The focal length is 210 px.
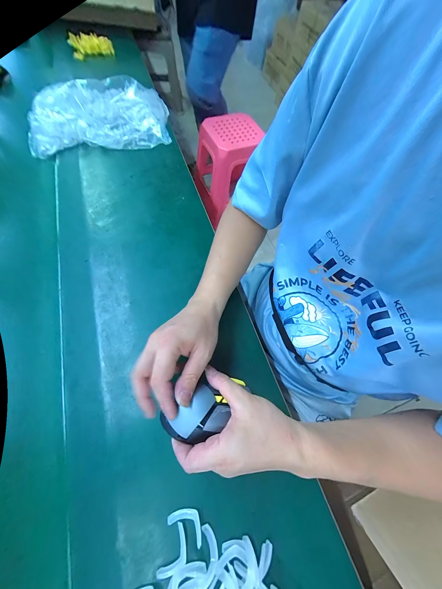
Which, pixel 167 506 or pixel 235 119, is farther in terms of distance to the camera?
pixel 235 119

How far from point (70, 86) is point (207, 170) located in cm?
88.4

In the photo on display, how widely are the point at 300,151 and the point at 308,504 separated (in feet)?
1.394

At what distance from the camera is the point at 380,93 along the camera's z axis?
0.162 metres

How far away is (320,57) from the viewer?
0.187 m

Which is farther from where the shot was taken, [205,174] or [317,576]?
[205,174]

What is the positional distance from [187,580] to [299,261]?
0.390m

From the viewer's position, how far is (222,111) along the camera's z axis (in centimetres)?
114.7

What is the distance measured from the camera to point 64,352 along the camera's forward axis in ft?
1.055

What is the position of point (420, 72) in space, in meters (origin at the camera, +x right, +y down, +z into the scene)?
(0.139, -0.155, 0.146)

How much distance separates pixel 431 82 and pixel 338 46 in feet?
0.268

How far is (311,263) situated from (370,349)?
0.120 m

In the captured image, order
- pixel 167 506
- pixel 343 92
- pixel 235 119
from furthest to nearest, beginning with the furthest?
pixel 235 119
pixel 167 506
pixel 343 92

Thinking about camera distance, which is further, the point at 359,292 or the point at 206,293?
the point at 206,293

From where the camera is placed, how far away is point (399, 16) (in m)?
0.143

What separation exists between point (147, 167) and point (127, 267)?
286mm

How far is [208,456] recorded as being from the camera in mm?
212

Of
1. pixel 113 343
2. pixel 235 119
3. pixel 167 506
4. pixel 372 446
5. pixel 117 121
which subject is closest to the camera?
pixel 372 446

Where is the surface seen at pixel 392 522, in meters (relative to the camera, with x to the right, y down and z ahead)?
(0.221, 0.294, 0.270)

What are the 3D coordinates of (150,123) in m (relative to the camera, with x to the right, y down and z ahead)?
(-0.192, -0.470, 0.574)

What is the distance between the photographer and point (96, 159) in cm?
52.6

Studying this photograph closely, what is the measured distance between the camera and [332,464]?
0.213 meters

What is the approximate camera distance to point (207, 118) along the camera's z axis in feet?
3.369
